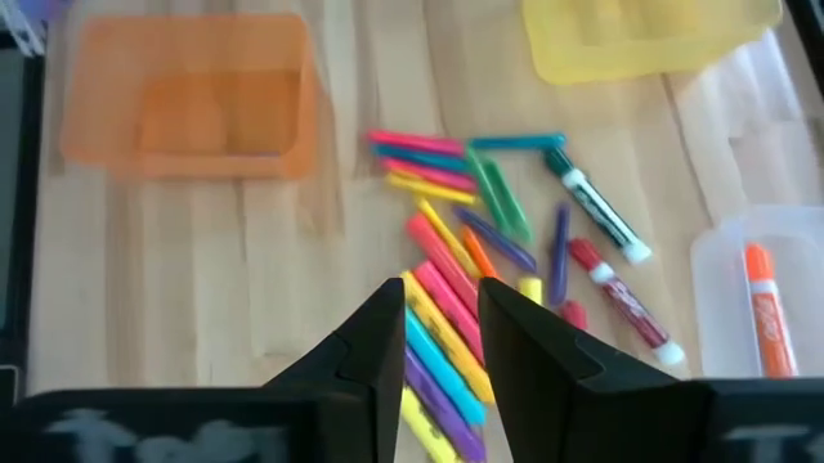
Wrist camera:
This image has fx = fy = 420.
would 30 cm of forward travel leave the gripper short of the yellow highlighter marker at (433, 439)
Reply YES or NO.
NO
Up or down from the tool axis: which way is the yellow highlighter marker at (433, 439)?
Go down.
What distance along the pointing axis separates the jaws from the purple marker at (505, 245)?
Still 23 cm.
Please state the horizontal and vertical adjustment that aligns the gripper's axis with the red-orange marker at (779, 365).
Move the gripper 27 cm to the right and 15 cm down.
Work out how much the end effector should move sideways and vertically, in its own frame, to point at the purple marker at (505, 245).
The sideways and vertical offset from the gripper's axis to the purple marker at (505, 245) is 7 cm to the right and 8 cm down.
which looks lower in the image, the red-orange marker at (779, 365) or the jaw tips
The red-orange marker at (779, 365) is lower in the image.
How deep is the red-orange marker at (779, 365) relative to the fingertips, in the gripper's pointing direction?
The red-orange marker at (779, 365) is 16 cm ahead.
